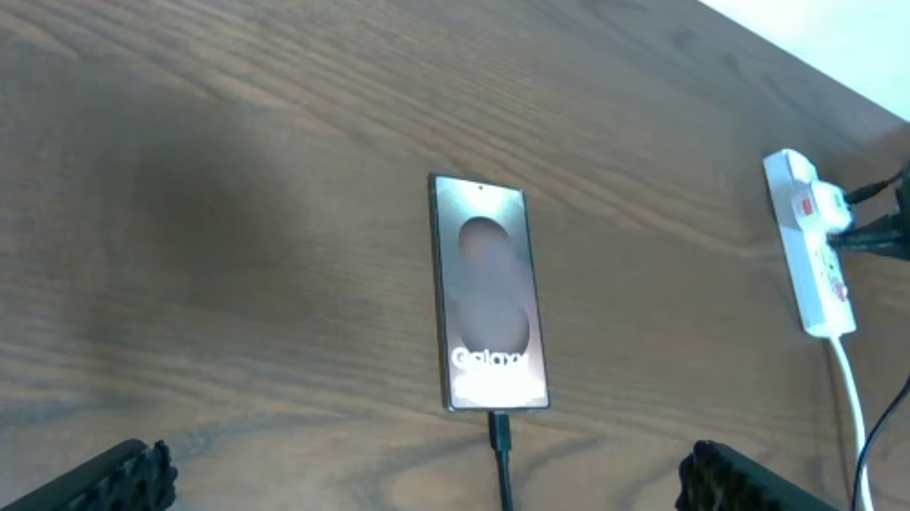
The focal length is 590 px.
The span of the phone seen at (481, 239) along its longest direction is 15.9 cm.
Ranking the phone seen at (481, 239) and the white adapter seen at (812, 211) by depth, the farther comes out as the white adapter.
The white adapter seen at (812, 211) lies at a distance from the phone seen at (481, 239) of about 39.1 cm.
